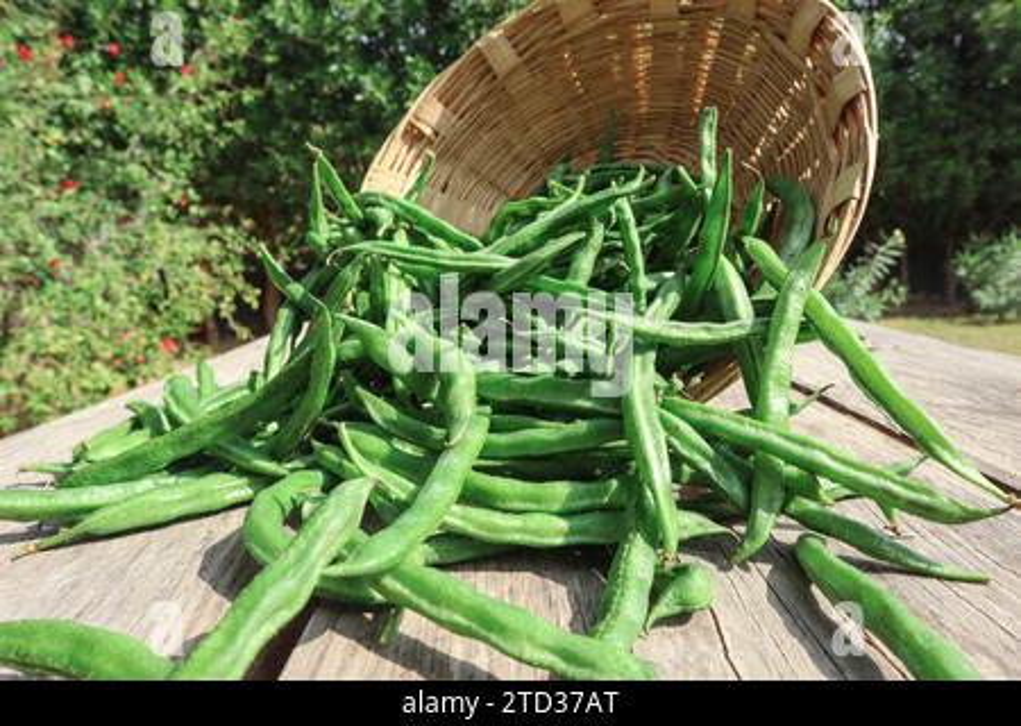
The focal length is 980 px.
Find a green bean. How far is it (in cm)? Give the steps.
Location: (463, 609)
Opposite edges: (250, 513), (650, 677)
Size in pixels = sqrt((650 - 250)^2 + (677 - 513)^2) = 432 px
Real size: about 11.4 cm
Distance from the camera = focal length * real size / size in pixels = 980 * 11.4 / 432 = 25.9 cm
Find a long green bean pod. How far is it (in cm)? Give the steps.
Location: (777, 400)
Opposite edges: (747, 559), (808, 248)
Size in pixels = sqrt((808 - 747)^2 + (559 - 248)^2) = 317 px
Real size: about 11.1 cm
Distance from the camera = focal length * real size / size in pixels = 980 * 11.1 / 317 = 34.3 cm
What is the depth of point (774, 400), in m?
0.341
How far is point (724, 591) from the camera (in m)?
0.290
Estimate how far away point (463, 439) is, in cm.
32.6
